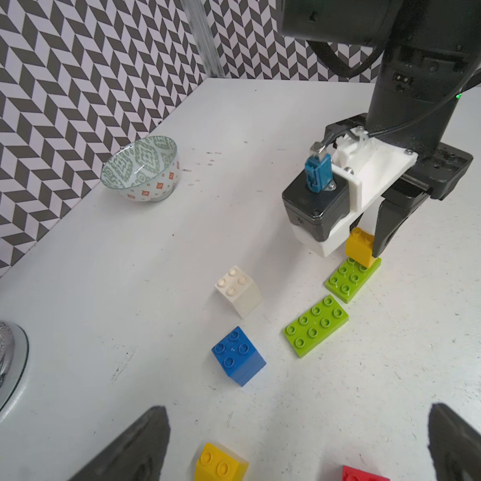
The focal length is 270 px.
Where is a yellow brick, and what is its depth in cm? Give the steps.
Location: (363, 257)
Edge pixels: (355, 260), (369, 234)
Apparent size = sqrt((369 - 355)^2 + (260 - 234)^2) = 30 px
Real size: about 3.0 cm
Depth = focal length * real size / apparent size = 270 * 3.0 / 30 = 27.0 cm
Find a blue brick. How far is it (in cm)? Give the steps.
Location: (240, 359)
Edge pixels: (223, 338), (252, 376)
Apparent size = sqrt((252 - 223)^2 + (376 - 338)^2) = 48 px
Real size: about 4.3 cm
Depth = focal length * real size / apparent size = 270 * 4.3 / 48 = 24.2 cm
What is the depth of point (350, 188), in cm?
17.0
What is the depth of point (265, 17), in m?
0.603
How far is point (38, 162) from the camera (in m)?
0.410
